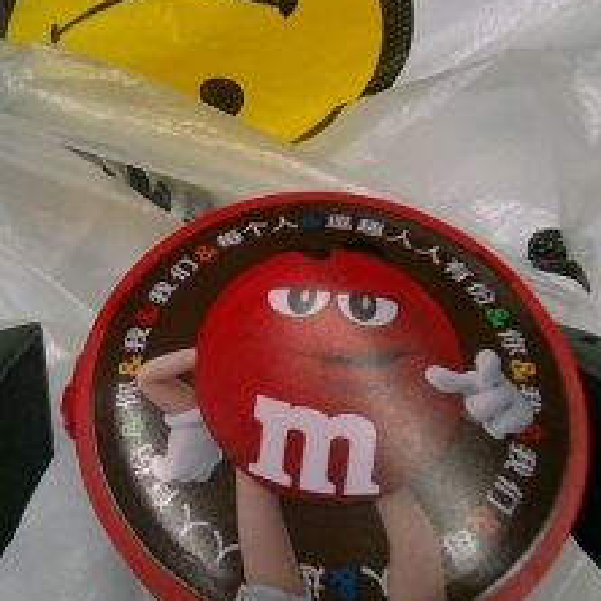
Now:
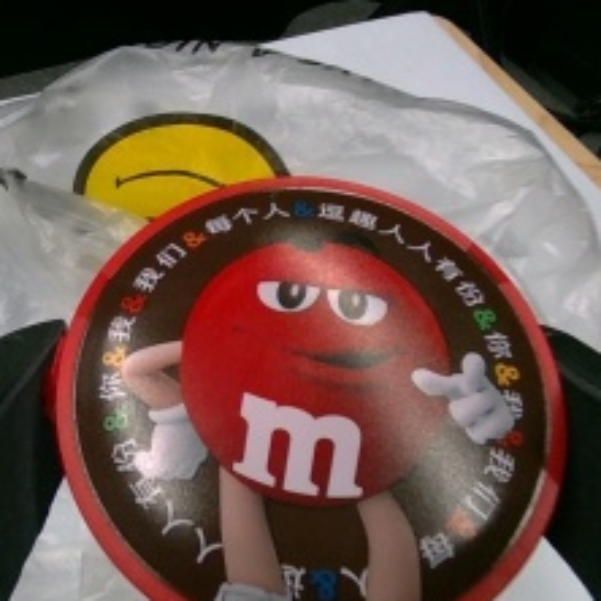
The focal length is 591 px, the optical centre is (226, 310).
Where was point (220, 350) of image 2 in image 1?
moved
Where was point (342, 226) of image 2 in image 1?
moved
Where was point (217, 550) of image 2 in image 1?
moved
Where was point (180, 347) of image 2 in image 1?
moved
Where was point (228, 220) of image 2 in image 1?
moved
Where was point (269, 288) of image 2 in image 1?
moved
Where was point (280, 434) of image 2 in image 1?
moved
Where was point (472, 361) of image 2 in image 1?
moved
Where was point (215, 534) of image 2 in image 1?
moved
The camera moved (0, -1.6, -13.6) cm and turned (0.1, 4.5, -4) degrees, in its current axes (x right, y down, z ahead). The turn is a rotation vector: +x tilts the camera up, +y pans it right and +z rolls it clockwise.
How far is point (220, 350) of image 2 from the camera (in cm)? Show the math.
Same point in image 1: it moved, so can't triangulate
Estimated depth: about 8.0 cm
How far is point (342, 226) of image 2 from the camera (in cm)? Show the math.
Same point in image 1: it moved, so can't triangulate
Estimated depth: about 8.7 cm
